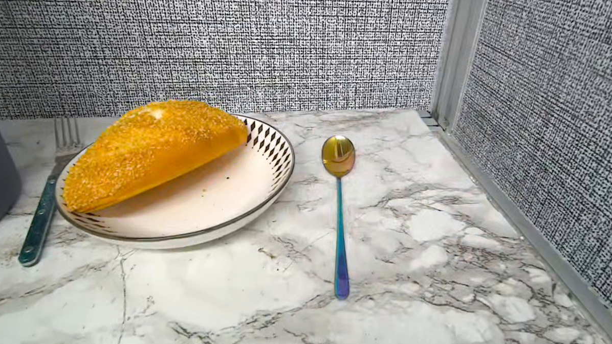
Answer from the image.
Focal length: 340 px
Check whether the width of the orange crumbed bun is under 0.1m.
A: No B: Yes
B
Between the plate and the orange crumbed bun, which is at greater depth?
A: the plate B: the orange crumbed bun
A
